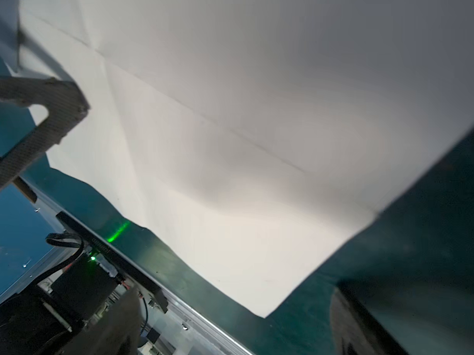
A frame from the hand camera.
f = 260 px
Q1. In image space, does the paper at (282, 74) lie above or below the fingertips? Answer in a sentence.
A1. The paper at (282, 74) appears above the fingertips in the camera image.

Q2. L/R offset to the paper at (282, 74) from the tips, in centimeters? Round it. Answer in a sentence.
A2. The lateral shift required before the jaws line up with the paper at (282, 74) is 1 centimeter right.

